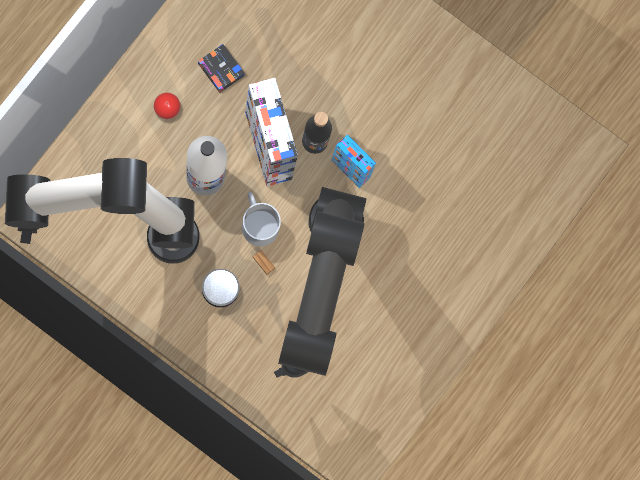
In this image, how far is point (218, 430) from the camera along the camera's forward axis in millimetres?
5294

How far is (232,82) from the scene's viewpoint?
5.517m

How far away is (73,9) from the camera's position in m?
6.205

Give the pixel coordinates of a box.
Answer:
(271, 132)

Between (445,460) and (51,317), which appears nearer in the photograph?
(51,317)

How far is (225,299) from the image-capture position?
5.411 m

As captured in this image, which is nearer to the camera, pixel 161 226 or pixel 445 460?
pixel 161 226

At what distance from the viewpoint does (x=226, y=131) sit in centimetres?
551.5

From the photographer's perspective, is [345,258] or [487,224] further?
[487,224]

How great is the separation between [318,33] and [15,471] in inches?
53.72

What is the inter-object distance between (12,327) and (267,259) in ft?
2.964

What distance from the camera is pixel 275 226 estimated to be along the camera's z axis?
5.479 metres

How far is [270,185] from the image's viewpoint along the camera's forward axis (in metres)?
5.497

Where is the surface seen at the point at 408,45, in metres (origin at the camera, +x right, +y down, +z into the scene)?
(0.206, -0.452, 5.578)

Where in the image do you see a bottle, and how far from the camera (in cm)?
[317,133], 535.8 cm

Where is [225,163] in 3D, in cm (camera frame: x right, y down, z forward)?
(-20.8, -16.8, 527.3)

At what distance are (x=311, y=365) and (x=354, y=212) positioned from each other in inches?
17.94

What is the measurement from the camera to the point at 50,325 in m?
5.787

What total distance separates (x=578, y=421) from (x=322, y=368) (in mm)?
1263
